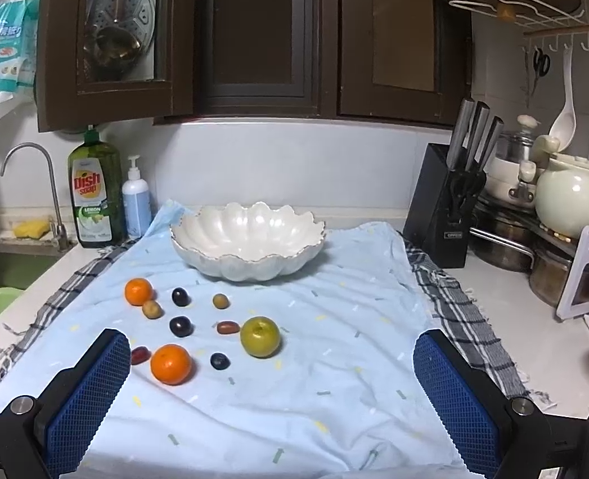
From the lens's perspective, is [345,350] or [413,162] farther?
[413,162]

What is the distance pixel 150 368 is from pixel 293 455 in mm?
185

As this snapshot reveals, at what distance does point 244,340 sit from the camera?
393 millimetres

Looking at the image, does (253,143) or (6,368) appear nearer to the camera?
(6,368)

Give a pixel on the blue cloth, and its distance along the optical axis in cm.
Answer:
(295, 403), 33.4 cm

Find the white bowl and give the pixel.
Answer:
(247, 242)

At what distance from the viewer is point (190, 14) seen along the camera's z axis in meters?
0.61

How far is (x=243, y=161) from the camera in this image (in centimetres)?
73.5

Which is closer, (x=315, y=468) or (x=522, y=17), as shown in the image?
(x=315, y=468)

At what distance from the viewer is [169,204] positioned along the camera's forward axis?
0.74 meters

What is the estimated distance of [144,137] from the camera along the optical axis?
69.3 centimetres

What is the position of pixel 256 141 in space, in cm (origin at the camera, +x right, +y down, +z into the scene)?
(-8.1, -20.9, 71.9)

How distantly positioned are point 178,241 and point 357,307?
314 millimetres

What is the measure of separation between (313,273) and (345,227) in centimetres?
21.9

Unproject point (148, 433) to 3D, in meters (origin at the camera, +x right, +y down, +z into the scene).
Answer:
(-0.135, 0.187, 0.273)

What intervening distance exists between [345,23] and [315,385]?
74.1cm

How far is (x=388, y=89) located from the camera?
75.4 cm

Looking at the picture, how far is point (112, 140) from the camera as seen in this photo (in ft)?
2.25

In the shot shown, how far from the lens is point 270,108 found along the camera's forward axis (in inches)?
32.35
